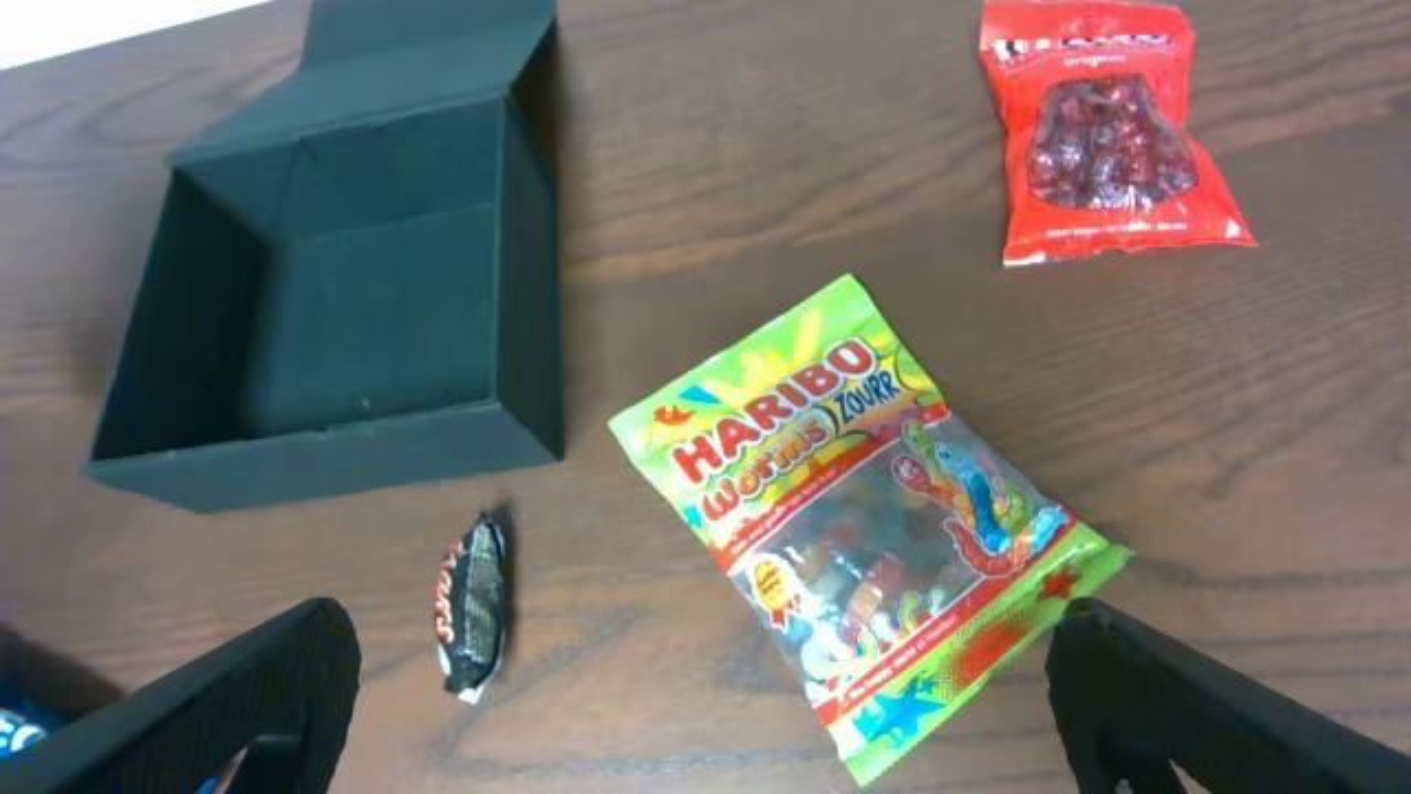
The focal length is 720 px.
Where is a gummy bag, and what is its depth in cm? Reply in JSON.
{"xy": [905, 561], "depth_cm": 29.2}
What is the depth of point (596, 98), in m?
0.47
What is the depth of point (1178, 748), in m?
0.07
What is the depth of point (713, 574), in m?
0.33
